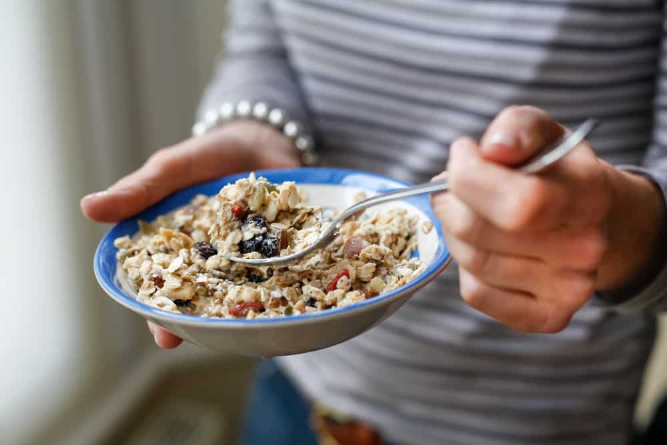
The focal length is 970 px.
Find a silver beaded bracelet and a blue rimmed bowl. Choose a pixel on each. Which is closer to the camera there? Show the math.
Silver beaded bracelet: pixel (263, 117), depth: about 62.7 cm
Blue rimmed bowl: pixel (291, 325), depth: about 40.2 cm
Depths: 40.2 < 62.7
Closer: blue rimmed bowl
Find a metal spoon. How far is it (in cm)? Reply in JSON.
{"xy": [427, 188], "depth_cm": 40.7}
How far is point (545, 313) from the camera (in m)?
0.417
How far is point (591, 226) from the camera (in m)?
0.396
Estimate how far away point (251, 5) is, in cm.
70.1
